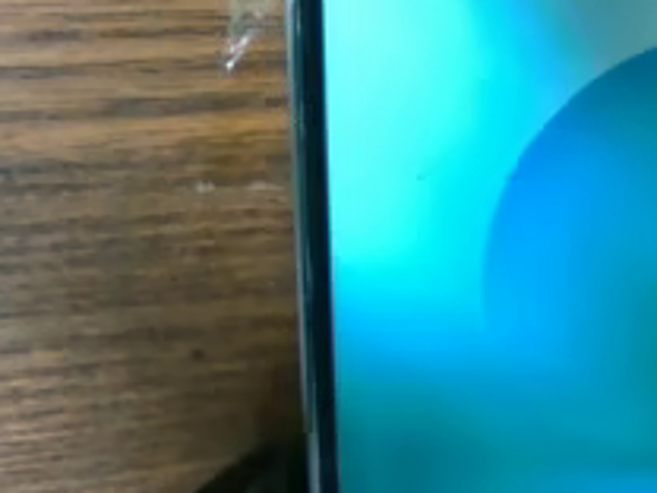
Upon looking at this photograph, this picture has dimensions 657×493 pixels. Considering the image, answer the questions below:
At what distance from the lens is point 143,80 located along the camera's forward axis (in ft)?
0.28

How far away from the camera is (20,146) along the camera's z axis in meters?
0.09

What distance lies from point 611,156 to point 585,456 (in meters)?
0.03

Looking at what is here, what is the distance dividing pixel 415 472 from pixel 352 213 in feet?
0.09

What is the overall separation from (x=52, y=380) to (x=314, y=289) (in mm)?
24

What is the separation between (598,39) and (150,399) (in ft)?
0.17

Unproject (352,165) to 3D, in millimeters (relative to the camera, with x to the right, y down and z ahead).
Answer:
(2, -6, 82)

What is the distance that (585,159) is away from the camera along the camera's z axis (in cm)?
8.3

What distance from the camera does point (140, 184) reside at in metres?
0.09

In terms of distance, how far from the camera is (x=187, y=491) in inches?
4.01

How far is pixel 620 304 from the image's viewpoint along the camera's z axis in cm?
8.9

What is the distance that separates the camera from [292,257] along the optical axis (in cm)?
9.3

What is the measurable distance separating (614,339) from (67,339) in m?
0.05

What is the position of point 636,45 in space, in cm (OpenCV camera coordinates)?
(2.5, -1.6, 7.9)

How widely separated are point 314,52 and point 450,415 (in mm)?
35

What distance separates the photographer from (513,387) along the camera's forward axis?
9.2cm

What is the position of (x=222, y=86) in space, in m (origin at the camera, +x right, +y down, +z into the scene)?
(-0.008, -0.013, 0.086)

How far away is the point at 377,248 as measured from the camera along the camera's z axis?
85 millimetres
